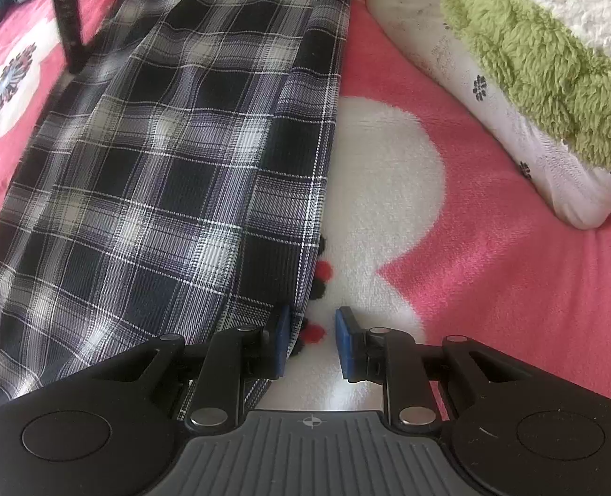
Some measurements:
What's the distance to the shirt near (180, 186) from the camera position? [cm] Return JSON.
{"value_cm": 15.5}

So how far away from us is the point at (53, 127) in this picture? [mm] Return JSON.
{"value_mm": 189}

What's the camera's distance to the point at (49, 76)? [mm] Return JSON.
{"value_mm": 231}

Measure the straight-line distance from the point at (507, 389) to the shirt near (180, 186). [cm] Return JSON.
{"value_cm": 15.1}

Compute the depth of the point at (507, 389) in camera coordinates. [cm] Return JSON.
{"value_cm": 6.2}

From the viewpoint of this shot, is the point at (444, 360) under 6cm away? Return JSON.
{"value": false}

